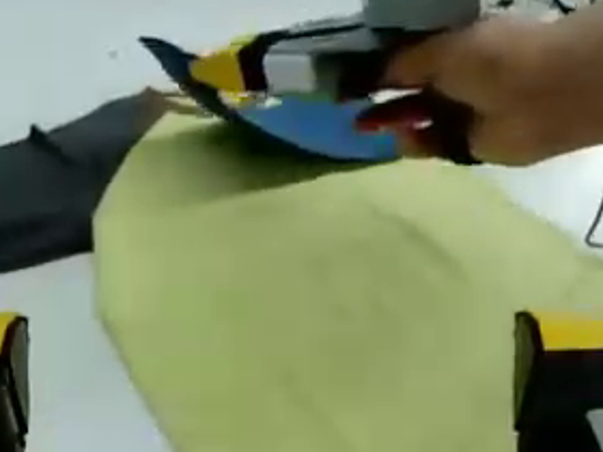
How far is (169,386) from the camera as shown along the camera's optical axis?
209 millimetres

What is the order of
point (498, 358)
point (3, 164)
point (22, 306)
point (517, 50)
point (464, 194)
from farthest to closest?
point (464, 194)
point (3, 164)
point (498, 358)
point (22, 306)
point (517, 50)

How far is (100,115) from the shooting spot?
1.236ft

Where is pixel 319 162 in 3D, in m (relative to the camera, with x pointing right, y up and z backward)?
(0.016, 0.055, -0.395)

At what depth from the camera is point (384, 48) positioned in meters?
0.219

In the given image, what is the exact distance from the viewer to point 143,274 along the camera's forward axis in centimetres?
25.9

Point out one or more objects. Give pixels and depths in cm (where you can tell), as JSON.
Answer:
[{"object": "yellow template", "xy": [330, 341], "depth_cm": 25.4}, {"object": "blue garment", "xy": [309, 125]}]

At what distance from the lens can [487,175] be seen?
1.448ft

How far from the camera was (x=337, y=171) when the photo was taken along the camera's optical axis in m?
0.392

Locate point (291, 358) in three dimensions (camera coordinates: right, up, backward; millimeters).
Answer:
(-4, -72, -240)

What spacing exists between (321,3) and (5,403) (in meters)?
1.011

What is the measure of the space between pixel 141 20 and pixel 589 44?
24.56 inches

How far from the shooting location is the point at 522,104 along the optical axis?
0.195 meters

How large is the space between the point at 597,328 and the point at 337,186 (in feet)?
0.937

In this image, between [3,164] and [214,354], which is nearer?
[214,354]

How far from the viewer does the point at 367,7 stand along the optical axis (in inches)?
8.25

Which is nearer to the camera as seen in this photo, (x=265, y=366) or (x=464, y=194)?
(x=265, y=366)

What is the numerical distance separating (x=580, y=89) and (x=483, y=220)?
8.18 inches
